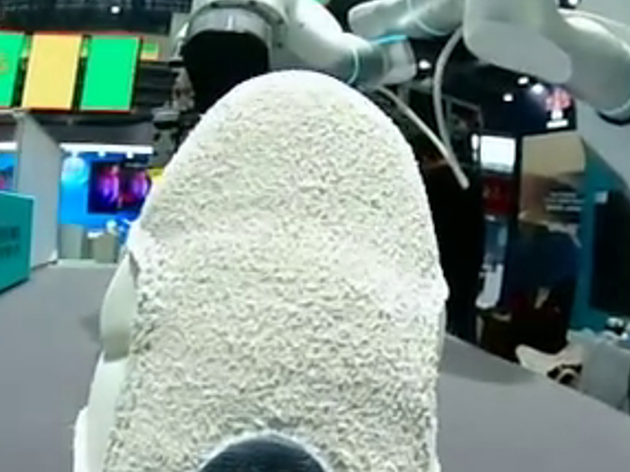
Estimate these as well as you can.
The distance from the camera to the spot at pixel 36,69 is 15.8 feet.
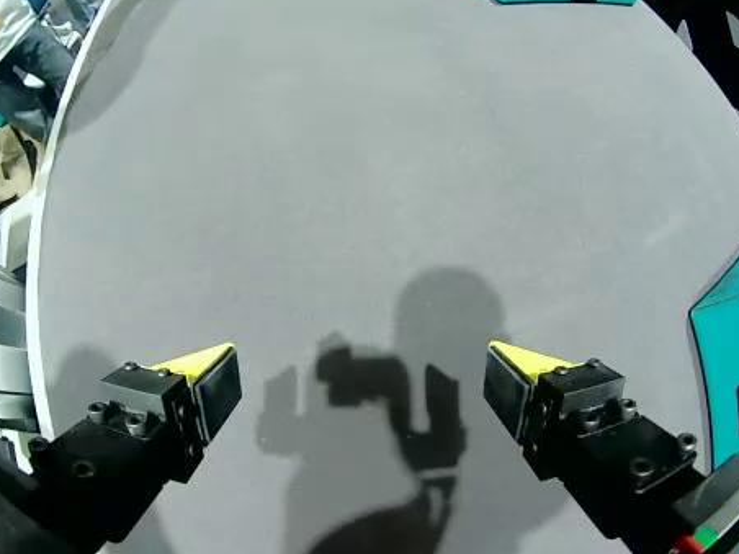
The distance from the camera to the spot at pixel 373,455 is 0.7 feet.
